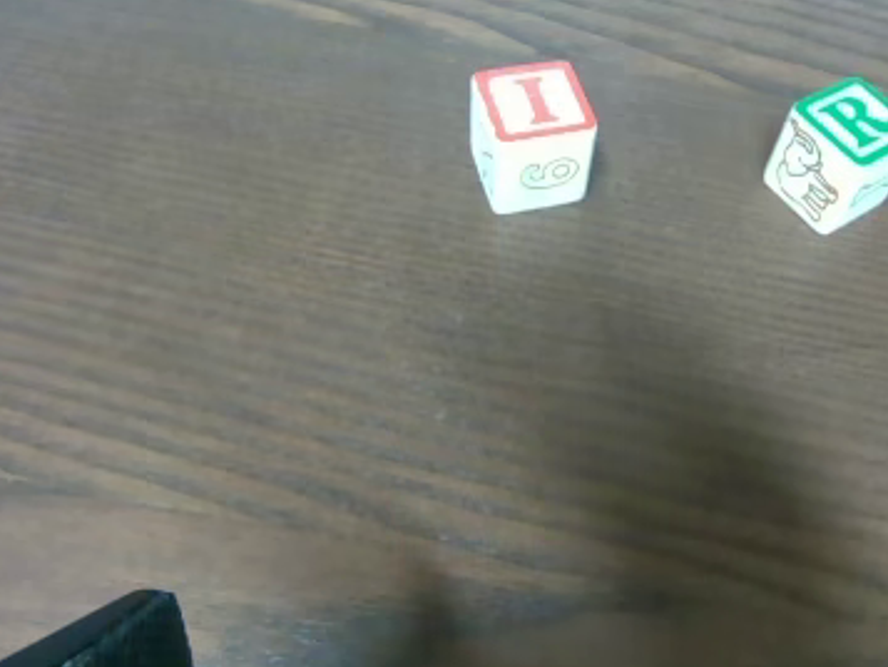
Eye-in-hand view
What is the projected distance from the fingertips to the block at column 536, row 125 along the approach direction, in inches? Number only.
6.2
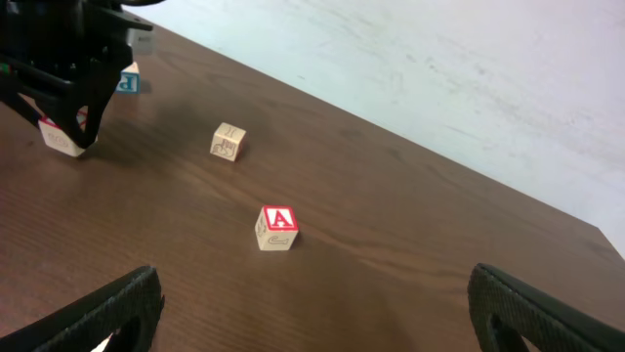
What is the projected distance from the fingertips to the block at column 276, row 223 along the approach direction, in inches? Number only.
6.8
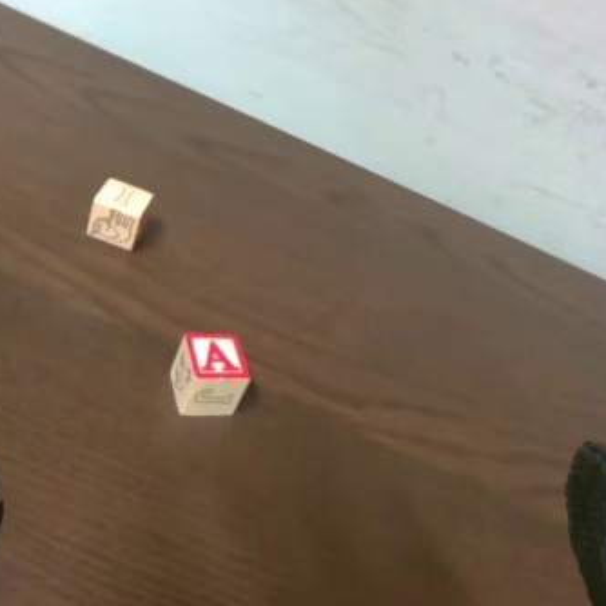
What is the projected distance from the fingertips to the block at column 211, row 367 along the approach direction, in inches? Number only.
6.8
